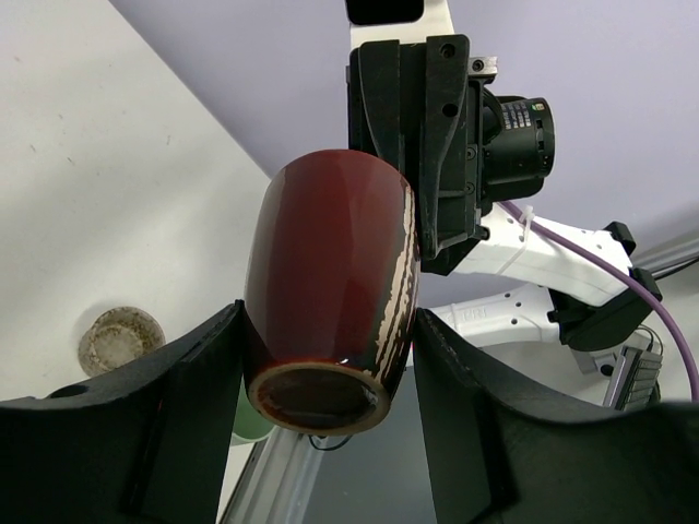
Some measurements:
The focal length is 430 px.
* **the dark red-brown glazed cup near 331,288 long side:** 98 mm
* **depth of the dark red-brown glazed cup near 331,288:** 119 mm
* **the dark red-brown glazed cup near 331,288 aperture needed:** 53 mm
